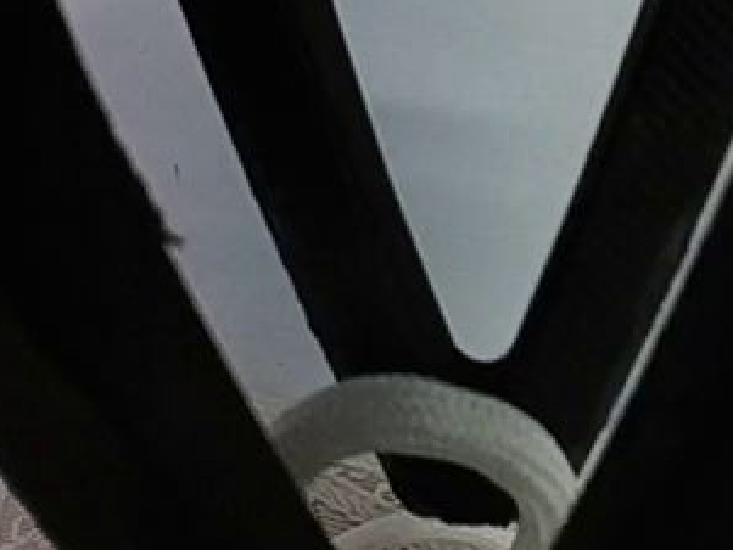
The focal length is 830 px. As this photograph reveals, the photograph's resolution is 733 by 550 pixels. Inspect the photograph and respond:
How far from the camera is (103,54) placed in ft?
0.89

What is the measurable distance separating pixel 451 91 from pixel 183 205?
0.278 ft

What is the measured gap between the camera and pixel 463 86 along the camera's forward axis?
0.23m

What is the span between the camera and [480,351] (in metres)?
0.20

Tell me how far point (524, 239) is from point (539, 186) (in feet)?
0.05

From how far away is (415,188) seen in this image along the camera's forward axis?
220 mm

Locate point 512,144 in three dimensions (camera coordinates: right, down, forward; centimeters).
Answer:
(3.9, -3.4, 21.5)

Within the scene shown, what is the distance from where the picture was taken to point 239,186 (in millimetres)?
237

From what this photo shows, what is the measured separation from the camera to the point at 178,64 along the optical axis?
0.26 meters

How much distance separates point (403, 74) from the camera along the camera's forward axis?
23.2cm

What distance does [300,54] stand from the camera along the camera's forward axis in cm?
6.6

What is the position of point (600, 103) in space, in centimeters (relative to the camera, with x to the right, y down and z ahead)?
(6.2, -4.6, 21.1)

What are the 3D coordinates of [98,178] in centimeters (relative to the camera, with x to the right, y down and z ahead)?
(-1.4, -0.5, 4.0)

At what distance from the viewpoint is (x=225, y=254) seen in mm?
231
